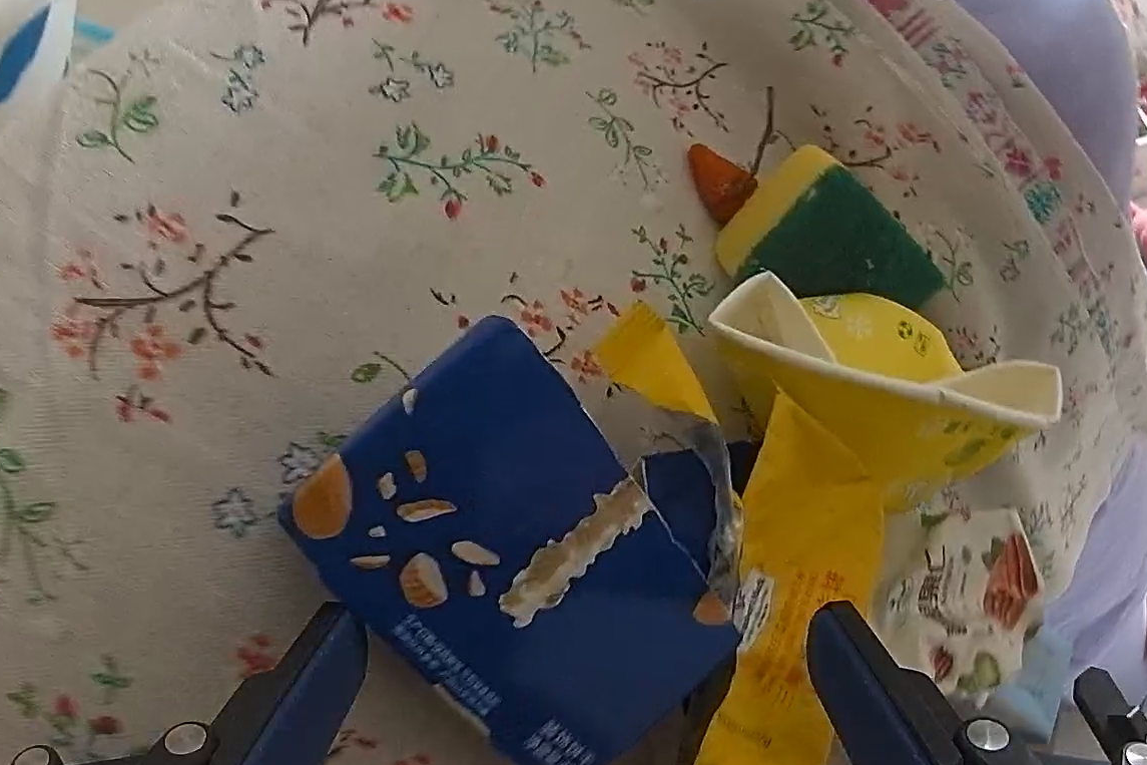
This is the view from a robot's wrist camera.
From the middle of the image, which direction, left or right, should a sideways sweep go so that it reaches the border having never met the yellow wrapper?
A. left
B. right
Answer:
A. left
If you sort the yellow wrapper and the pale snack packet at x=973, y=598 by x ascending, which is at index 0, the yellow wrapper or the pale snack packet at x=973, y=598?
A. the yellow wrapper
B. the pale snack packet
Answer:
A. the yellow wrapper
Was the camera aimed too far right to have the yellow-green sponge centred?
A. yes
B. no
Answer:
B. no
